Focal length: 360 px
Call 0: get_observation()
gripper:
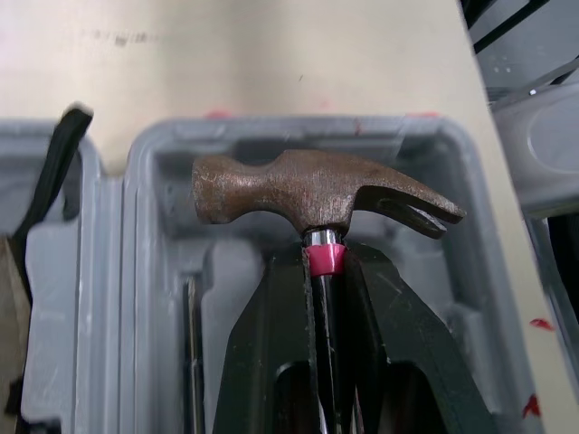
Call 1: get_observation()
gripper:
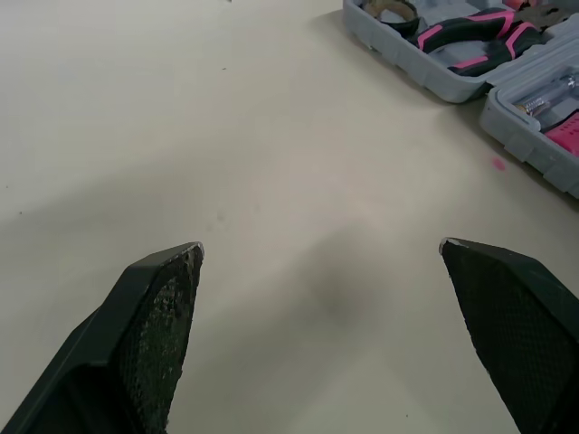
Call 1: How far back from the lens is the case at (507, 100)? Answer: 19.2 centimetres.
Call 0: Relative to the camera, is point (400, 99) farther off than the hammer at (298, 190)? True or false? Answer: True.
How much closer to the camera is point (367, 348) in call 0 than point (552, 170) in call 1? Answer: 11.2 centimetres.
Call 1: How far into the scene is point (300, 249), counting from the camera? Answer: 15.2 centimetres.
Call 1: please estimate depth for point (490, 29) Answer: 24.0 centimetres.
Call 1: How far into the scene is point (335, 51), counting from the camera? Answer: 23.1 centimetres.
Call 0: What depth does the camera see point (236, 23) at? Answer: 15.6 centimetres.
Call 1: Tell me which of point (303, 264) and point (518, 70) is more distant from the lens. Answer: Point (518, 70).
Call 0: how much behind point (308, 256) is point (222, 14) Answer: 6.4 centimetres.
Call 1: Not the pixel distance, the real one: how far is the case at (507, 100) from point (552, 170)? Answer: 4.4 centimetres.
